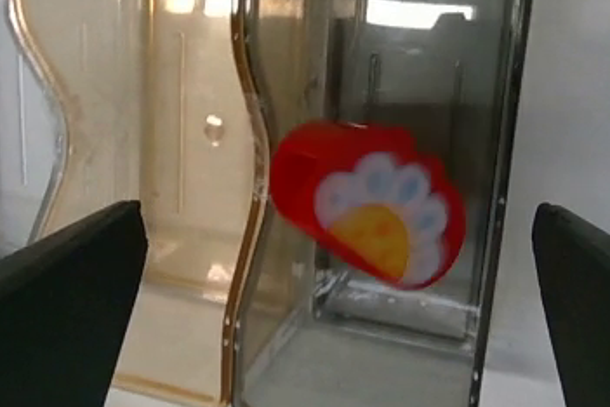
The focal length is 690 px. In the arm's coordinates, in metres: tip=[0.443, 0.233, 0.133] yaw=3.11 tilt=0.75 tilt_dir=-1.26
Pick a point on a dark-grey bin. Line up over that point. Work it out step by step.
Dark-grey bin: at (504, 153)
Going straight down, the gripper lands at: (410, 158)
Error right in the picture ≈ 0.025 m
Error up in the picture ≈ -0.004 m
Picture right, in the arm's axes = (cos(yaw), sin(yaw)) = (cos(3.11), sin(3.11)) = (-1.000, 0.032)
Picture up, in the arm's axes = (-sin(yaw), cos(yaw)) = (-0.032, -1.000)
Move = error right · picture right + error up · picture up = 0.025 · (-1.000, 0.032) + (-0.004) · (-0.032, -1.000) = (-0.025, 0.005) m
Goal = tip + move = (0.443, 0.233) + (-0.025, 0.005) = (0.418, 0.238) m
Distance to move = √((-0.025)² + 0.005²) = 0.025 m
Lined up before the move (within 0.02 m)? 0.025 ≥ 0.02, so no
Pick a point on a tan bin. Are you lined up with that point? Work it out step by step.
Tan bin: at (165, 68)
Going straight down, the gripper lands at: (410, 158)
Error right in the picture ≈ -0.111 m
Error up in the picture ≈ 0.022 m
Picture right, in the arm's axes = (cos(yaw), sin(yaw)) = (cos(3.11), sin(3.11)) = (-1.000, 0.032)
Picture up, in the arm's axes = (-sin(yaw), cos(yaw)) = (-0.032, -1.000)
Move = error right · picture right + error up · picture up = -0.111 · (-1.000, 0.032) + 0.022 · (-0.032, -1.000) = (0.110, -0.026) m
Goal = tip + move = (0.443, 0.233) + (0.110, -0.026) = (0.553, 0.207) m
Distance to move = √(0.110² + (-0.026)²) = 0.113 m
Lined up (within 0.02 m)? 0.113 ≥ 0.02, so no
